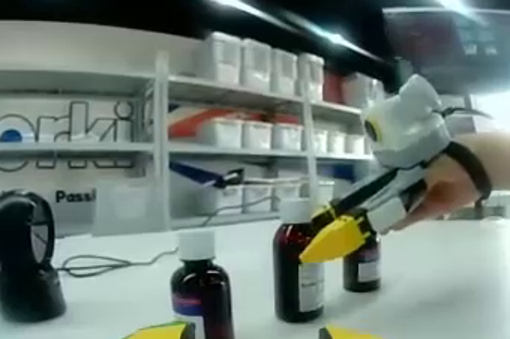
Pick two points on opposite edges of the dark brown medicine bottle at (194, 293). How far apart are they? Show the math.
True size: about 4.2 cm
Edge pixels: (173, 295), (230, 291)
Size in pixels = sqrt((230 - 173)^2 + (295 - 291)^2) = 57 px
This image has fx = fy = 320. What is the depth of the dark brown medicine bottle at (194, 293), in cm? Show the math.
Depth = focal length * true size / size in pixels = 320 * 4.2 / 57 = 23.6 cm
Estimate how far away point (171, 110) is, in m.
2.41
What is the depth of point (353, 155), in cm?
320.3
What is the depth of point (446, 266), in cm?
39.3
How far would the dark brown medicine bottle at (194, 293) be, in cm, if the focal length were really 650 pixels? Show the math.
Depth = focal length * true size / size in pixels = 650 * 4.2 / 57 = 47.9 cm
